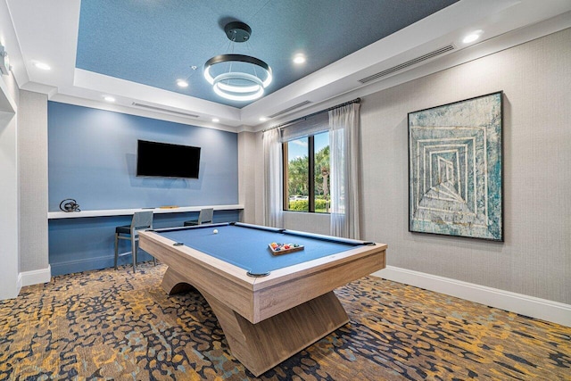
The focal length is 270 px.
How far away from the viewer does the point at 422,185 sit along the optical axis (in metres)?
3.45

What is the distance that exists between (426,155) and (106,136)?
5097mm

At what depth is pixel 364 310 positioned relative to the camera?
9.29 ft

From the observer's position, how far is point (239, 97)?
3.20 m

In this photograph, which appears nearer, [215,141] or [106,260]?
[106,260]

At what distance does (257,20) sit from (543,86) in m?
2.97

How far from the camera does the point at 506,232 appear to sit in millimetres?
2834

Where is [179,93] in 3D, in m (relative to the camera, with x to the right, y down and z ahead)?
(-1.96, -1.80, 4.93)

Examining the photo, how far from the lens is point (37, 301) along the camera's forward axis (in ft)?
10.3

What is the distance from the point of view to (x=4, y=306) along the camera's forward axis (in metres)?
2.99

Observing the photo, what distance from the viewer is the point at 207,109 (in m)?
5.34

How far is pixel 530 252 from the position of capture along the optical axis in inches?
106

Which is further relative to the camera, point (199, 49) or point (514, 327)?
point (199, 49)

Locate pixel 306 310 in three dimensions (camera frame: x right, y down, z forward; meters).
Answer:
(0.18, 1.05, 2.33)

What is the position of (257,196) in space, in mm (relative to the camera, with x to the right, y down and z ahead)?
(-659, 147, 6238)

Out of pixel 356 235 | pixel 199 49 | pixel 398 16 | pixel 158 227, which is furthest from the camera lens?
pixel 158 227

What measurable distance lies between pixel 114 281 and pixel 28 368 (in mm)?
2021

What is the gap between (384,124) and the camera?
12.7 ft

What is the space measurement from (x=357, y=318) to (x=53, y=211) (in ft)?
15.3

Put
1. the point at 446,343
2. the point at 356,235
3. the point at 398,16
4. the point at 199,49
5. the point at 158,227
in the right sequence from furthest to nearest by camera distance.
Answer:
the point at 158,227
the point at 356,235
the point at 199,49
the point at 398,16
the point at 446,343

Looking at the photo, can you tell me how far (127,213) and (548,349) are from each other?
5.45m

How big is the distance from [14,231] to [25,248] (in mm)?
513
